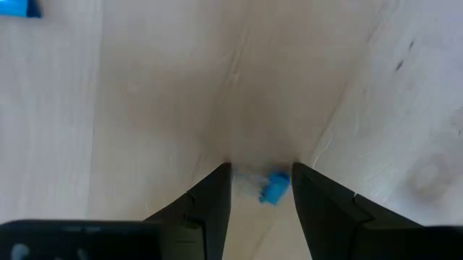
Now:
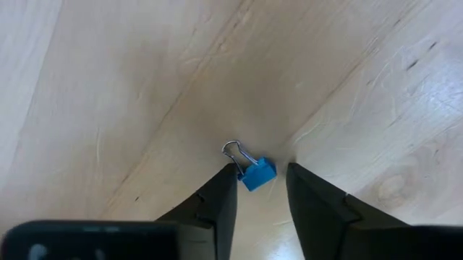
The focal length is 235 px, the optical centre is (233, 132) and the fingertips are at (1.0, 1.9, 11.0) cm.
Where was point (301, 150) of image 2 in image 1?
[325, 165]
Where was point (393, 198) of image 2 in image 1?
[434, 187]
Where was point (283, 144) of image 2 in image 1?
[306, 161]
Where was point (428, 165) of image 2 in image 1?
[457, 146]
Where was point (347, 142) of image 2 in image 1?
[366, 147]
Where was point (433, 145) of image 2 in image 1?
[453, 128]
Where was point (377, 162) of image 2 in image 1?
[403, 157]
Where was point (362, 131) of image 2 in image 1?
[376, 134]
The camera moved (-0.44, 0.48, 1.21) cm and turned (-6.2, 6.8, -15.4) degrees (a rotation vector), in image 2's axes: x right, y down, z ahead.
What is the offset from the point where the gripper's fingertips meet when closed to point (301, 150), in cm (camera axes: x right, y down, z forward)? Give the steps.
Same point in image 1: (325, 165)
Lens distortion: small
Corrected for the turn = (325, 165) rotated by (6.2, -6.8, 15.4) degrees = (285, 157)
Parallax in x = 285 - 301 = -16 px
Pixels from centre = 285 - 233 = 52 px
Depth = (focal length * move right - pixels from centre * move ahead) / parallax = (235 * (-0.44) - 52 * 1.21) / (-16) = (-103.4 - 62.92) / (-16) = -166.32 / (-16) = 10.4 cm
Right of the camera = (x - centre x) * depth / focal length = (301 - 233) * 10.4 / 235 = 3.0 cm
Down from the camera = (y - centre y) * depth / focal length = (150 - 132) * 10.4 / 235 = 0.8 cm
From the fingertips = (right, down, depth) - fingertips = (3.0, 0.8, 10.4) - (1.0, 1.9, 11.0) = (2.0, -1.1, -0.6) cm
If I closed now, would that point be between the fingertips? maybe
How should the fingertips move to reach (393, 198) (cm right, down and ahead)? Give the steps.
Same point in image 1: (434, 187)
Lens distortion: small
Corrected for the turn = (434, 187) rotated by (6.2, -6.8, 15.4) degrees = (370, 200)
Parallax in x = 370 - 393 = -23 px
Pixels from centre = 370 - 233 = 137 px
Depth = (focal length * move right - pixels from centre * move ahead) / parallax = (235 * (-0.44) - 137 * 1.21) / (-23) = (-103.4 - 165.77) / (-23) = -269.17 / (-23) = 11.7 cm
Right of the camera ~ 8.1 cm
Down from the camera ~ 3.4 cm
From the fingertips = (right, down, depth) - fingertips = (8.1, 3.4, 11.7) - (1.0, 1.9, 11.0) = (7.1, 1.5, 0.7) cm
If I closed now, would that point be between the fingertips? no
